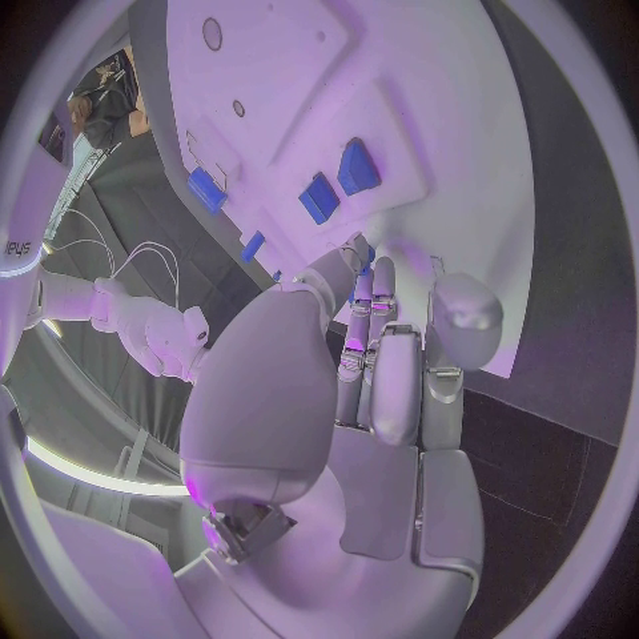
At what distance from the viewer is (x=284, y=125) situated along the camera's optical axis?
0.290 ft

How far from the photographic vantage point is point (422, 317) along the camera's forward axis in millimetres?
153

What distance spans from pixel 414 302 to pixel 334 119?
0.419 feet

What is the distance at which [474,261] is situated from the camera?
8.2 centimetres

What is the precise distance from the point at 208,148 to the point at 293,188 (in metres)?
0.109

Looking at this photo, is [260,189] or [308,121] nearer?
[308,121]

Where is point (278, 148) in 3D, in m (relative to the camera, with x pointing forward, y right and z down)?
(0.108, -0.032, -0.101)

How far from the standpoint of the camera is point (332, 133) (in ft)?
0.257

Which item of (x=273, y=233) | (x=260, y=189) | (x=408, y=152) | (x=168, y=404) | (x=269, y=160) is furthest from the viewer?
(x=168, y=404)

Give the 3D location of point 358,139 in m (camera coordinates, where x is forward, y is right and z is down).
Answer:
(0.072, 0.018, -0.072)

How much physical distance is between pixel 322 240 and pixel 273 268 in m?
0.168

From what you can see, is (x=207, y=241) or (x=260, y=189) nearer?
(x=260, y=189)

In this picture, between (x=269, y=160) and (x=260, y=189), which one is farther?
(x=260, y=189)

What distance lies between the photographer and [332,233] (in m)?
0.155

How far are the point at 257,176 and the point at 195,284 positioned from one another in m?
1.208

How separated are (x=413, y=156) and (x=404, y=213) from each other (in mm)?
33

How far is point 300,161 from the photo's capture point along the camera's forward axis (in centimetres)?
11.0

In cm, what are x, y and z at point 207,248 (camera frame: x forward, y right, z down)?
(107.5, -81.2, -40.6)

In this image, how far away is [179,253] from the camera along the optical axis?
0.968 meters

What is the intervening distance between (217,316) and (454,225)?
125.7 centimetres

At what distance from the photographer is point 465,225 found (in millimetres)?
73

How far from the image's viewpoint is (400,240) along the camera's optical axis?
0.369ft

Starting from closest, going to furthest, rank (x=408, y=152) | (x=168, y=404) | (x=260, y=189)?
(x=408, y=152), (x=260, y=189), (x=168, y=404)
